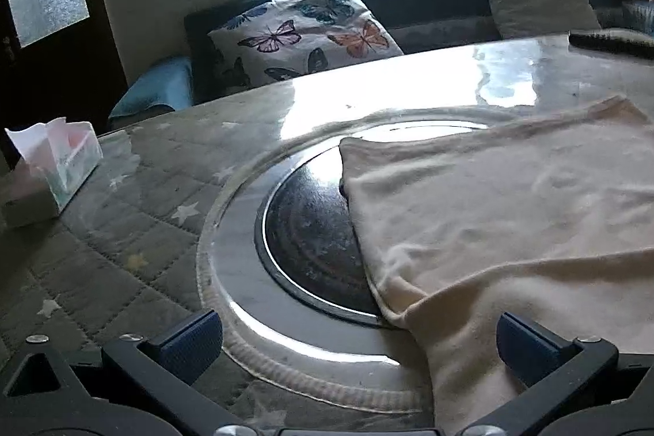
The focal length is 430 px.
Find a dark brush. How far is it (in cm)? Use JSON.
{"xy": [617, 47], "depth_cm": 54.3}
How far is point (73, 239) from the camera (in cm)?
30.6
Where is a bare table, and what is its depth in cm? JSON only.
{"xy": [87, 243], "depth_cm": 29.6}
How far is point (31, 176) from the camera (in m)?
0.31
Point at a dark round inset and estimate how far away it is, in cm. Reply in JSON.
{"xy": [309, 234], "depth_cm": 27.7}
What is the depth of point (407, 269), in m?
0.23
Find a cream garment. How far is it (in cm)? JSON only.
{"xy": [548, 208], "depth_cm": 26.0}
